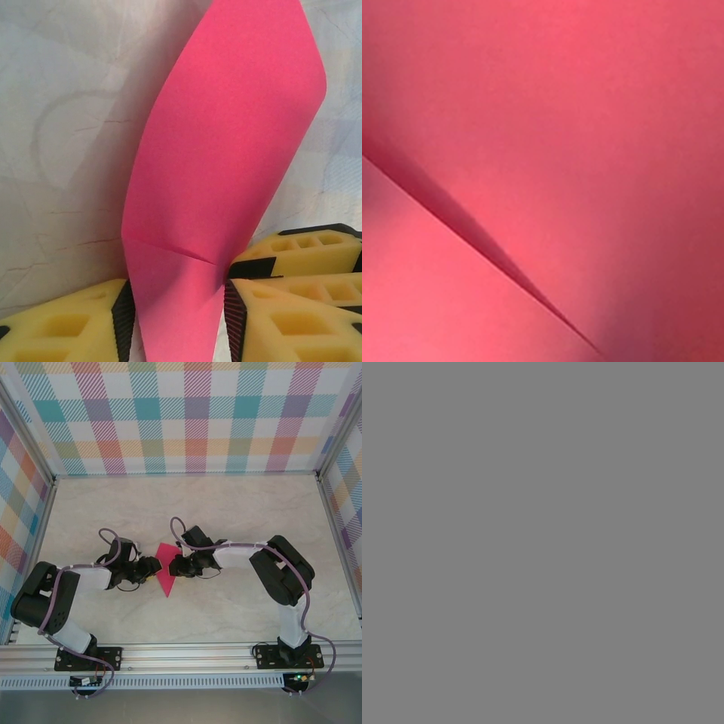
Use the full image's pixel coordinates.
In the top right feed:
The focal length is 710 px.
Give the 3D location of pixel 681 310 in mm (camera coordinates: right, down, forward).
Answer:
(16, 15, 83)

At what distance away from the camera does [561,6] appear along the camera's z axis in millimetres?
83

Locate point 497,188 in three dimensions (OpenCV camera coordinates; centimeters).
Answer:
(-0.6, 0.1, 9.7)

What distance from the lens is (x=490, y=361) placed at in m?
0.11

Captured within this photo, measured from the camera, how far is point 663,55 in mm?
76

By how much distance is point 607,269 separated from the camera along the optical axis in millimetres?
89

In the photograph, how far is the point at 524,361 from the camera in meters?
0.10

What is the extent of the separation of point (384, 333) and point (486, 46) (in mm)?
55

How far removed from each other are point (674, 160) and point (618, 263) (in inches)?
0.63

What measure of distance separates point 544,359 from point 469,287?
16 millimetres

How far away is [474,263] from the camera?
10.4 cm

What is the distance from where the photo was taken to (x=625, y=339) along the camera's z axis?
9.0 cm

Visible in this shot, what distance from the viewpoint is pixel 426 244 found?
10.9cm

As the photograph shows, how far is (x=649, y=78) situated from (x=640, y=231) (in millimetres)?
18

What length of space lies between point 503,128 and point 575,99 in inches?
0.50

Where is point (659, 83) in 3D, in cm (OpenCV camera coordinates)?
(1.3, -1.1, 7.7)

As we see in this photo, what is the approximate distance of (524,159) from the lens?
0.09 meters
